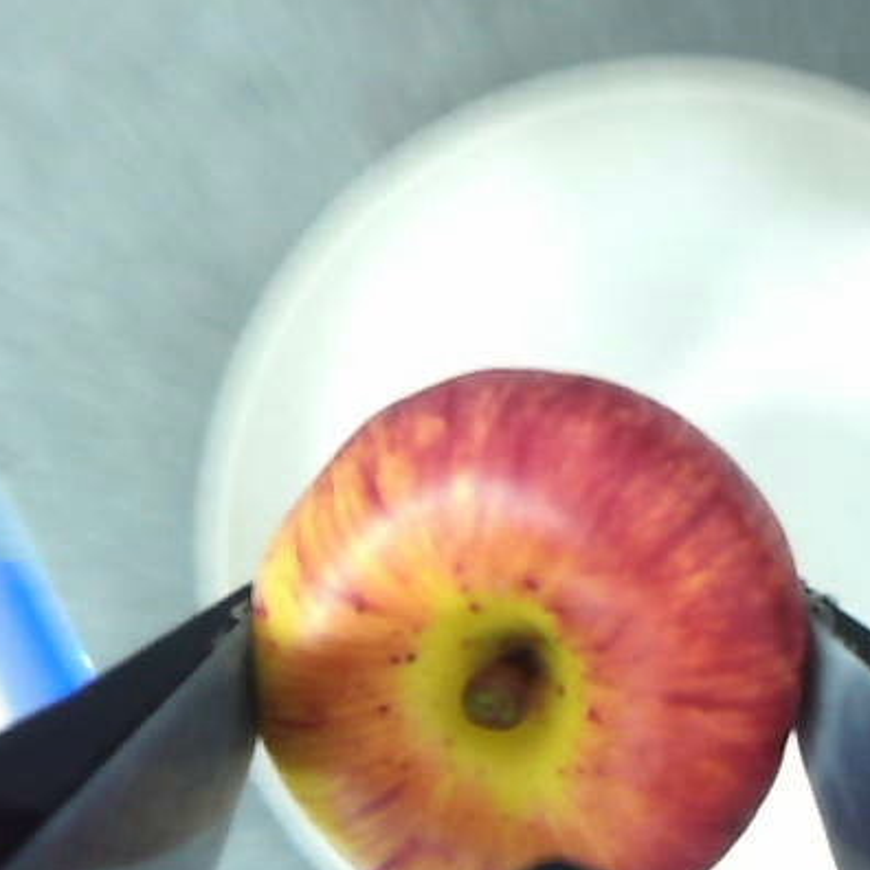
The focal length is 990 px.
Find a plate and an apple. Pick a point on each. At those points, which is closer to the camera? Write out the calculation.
Plate: pixel (739, 240), depth ≈ 23.0 cm
Apple: pixel (530, 607), depth ≈ 10.6 cm
Comparison: 10.6 < 23.0
Closer: apple
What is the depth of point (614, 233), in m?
0.236
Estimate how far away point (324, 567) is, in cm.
11.0
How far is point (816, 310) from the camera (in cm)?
22.7
